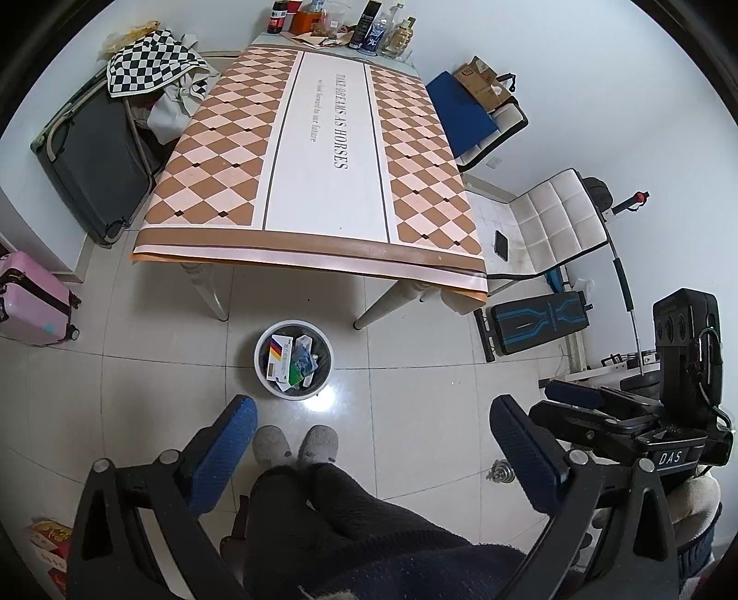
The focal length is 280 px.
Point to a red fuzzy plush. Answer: can't see any red fuzzy plush
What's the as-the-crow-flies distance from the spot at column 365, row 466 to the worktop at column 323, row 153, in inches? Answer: 42.6
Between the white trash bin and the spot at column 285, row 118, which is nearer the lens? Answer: spot at column 285, row 118
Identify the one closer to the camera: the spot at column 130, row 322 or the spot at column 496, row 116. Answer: spot at column 130, row 322
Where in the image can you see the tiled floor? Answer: column 415, row 393
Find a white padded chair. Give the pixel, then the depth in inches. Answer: column 549, row 226, 44.5 inches
